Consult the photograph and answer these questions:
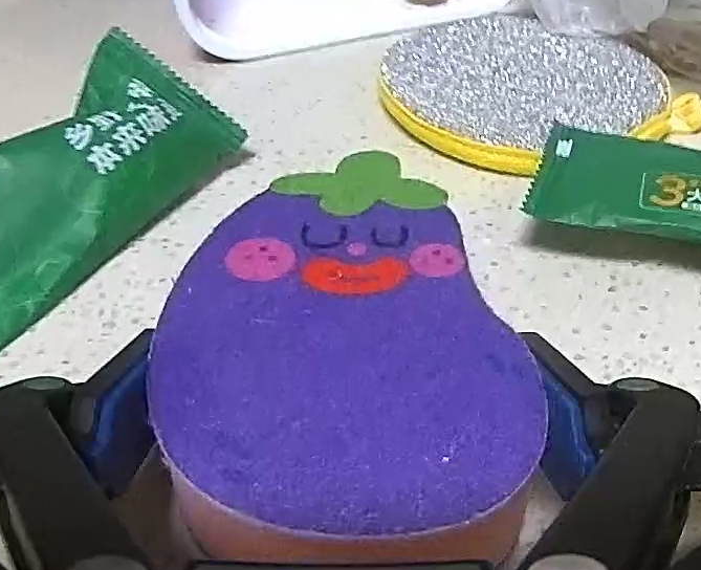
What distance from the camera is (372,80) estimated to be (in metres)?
0.31

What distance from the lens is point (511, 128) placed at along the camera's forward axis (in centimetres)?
24.7

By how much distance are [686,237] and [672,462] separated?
130mm

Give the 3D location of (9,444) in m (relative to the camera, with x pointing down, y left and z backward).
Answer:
(0.019, 0.037, -0.080)

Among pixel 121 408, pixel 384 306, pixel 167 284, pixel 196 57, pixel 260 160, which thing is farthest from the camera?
pixel 196 57

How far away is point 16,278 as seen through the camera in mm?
194

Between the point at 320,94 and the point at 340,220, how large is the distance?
0.15 meters

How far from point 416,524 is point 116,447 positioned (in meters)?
0.04

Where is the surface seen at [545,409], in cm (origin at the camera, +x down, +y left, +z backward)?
(1.9, -2.9, -11.5)

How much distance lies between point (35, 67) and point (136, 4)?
86 mm

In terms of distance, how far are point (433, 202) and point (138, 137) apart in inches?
4.02

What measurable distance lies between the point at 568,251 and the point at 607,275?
1.4 cm

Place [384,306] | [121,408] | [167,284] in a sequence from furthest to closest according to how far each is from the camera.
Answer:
[167,284] → [384,306] → [121,408]

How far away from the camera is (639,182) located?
203 millimetres

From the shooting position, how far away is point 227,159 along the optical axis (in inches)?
10.19

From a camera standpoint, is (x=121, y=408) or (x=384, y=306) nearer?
(x=121, y=408)

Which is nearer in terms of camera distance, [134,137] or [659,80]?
[134,137]

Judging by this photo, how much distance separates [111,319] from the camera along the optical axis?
0.649ft

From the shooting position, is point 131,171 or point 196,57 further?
point 196,57

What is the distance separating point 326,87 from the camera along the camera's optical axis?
0.983 ft

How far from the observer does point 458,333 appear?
129 millimetres

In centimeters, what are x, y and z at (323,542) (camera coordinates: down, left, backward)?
(3.4, 0.3, -9.8)

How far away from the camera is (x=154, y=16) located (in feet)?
1.22
